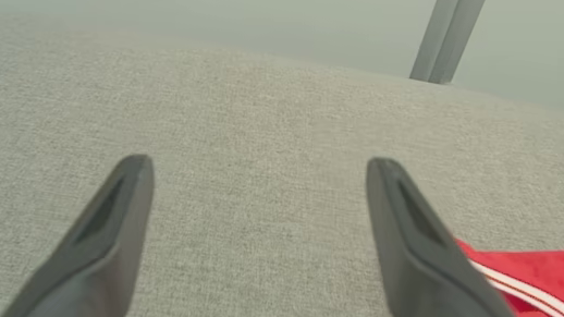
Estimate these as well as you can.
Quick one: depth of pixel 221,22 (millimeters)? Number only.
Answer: 789
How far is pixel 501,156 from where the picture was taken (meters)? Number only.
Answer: 0.395
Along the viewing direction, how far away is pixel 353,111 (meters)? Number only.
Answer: 0.410
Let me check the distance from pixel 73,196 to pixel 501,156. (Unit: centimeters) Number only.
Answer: 29.5
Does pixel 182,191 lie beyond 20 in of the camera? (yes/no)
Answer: no
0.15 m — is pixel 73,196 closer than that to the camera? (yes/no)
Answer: no
